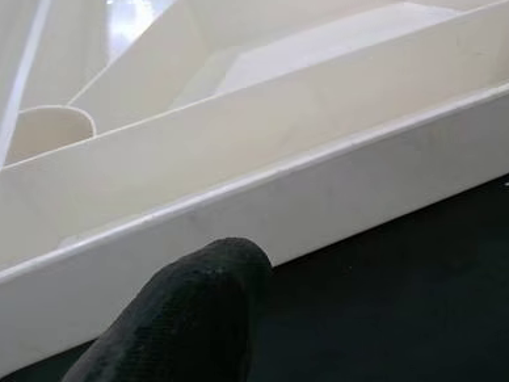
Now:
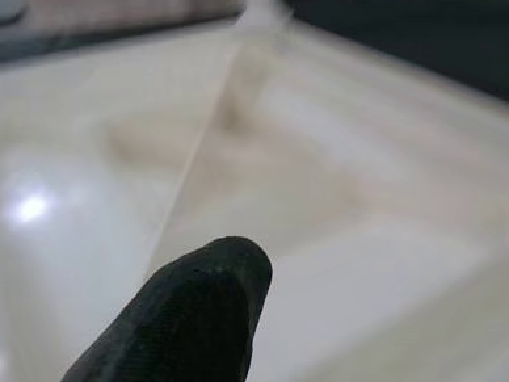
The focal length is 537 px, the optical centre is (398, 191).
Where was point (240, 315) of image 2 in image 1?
on the gripper
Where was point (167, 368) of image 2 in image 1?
on the gripper
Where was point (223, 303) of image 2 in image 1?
on the gripper
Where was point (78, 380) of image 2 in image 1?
on the gripper
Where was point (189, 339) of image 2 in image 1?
on the gripper
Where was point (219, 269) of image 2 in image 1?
on the gripper
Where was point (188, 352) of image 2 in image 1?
on the gripper
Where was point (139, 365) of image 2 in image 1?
on the gripper
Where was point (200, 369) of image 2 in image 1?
on the gripper
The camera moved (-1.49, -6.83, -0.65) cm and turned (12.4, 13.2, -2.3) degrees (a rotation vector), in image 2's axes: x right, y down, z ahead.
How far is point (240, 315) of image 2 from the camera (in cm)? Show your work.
Match in image 1: it moves with the camera, so can't triangulate
Depth by eye ≈ 8.5 cm
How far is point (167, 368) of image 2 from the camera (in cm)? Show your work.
Match in image 1: it moves with the camera, so can't triangulate
Depth by eye ≈ 6.6 cm
